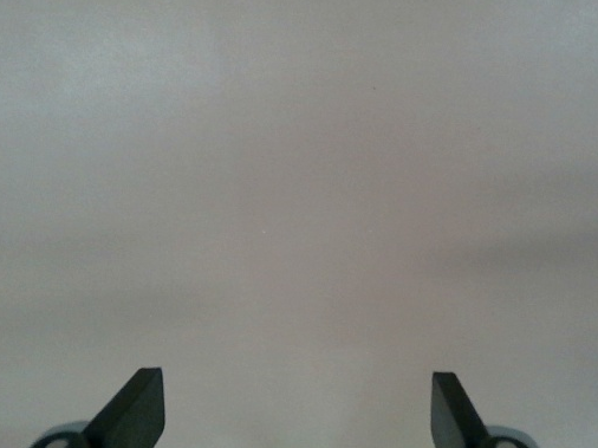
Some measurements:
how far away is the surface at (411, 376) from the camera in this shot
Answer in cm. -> 61.0 centimeters
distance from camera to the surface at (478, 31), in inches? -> 19.1 inches
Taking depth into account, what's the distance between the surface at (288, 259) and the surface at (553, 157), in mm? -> 341 millimeters
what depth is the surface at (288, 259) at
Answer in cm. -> 58.7 centimeters
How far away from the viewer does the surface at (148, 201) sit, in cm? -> 58.7 centimeters
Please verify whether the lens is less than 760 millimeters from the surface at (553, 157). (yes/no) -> Yes
